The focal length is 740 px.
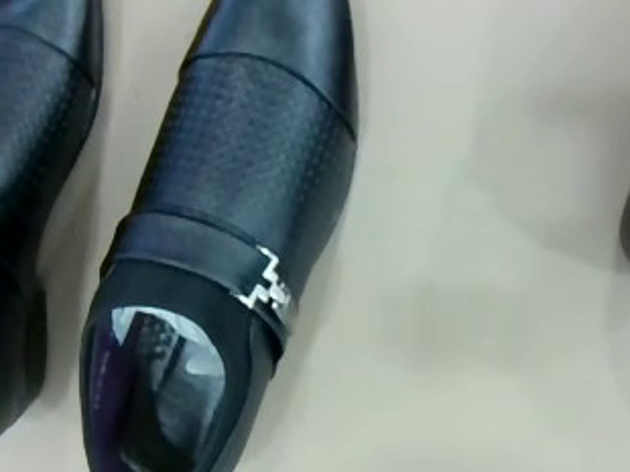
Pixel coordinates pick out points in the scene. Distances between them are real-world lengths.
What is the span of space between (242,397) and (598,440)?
0.635ft

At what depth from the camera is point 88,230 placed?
0.377 m

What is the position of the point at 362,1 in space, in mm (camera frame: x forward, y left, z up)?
(343, -22, 113)

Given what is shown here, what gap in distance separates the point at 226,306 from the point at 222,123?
77mm

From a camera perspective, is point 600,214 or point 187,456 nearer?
point 187,456

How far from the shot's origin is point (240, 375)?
295 millimetres

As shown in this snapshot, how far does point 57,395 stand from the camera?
39.4 cm

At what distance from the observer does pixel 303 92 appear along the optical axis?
0.311 m

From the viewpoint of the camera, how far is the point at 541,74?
338 mm

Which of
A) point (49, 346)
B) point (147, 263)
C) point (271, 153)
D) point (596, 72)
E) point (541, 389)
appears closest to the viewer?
point (147, 263)

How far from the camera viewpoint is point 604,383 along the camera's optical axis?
1.164ft

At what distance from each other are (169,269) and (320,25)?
124mm

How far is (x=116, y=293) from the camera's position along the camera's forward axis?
0.927ft

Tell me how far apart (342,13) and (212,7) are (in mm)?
59

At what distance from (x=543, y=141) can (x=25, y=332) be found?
27.1 centimetres

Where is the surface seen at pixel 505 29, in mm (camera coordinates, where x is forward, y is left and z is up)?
(337, -89, 100)

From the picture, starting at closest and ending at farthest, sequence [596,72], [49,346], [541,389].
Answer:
[596,72], [541,389], [49,346]

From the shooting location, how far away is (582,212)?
34.5 cm

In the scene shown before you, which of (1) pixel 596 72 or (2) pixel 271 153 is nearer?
(2) pixel 271 153

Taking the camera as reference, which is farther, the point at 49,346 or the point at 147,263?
the point at 49,346

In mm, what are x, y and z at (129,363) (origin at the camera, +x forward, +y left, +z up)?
(314, 82, -55)

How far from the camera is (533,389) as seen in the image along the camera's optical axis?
1.182 feet

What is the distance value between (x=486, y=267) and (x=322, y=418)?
0.115 meters
